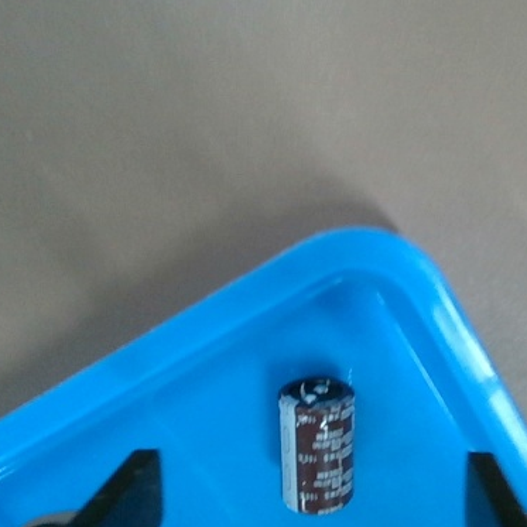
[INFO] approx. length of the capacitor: 5.1 cm
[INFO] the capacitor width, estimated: 2.7 cm
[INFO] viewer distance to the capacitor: 20.2 cm
